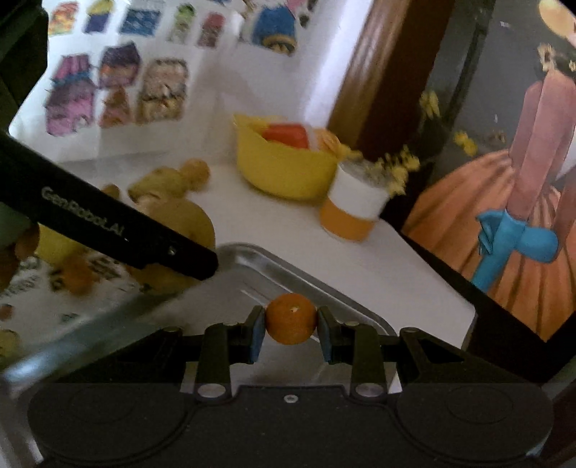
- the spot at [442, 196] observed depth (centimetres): 60
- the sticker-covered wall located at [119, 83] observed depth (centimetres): 25
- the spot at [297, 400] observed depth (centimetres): 5
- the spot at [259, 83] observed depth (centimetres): 42
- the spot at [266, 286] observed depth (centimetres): 26
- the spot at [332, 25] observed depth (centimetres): 41
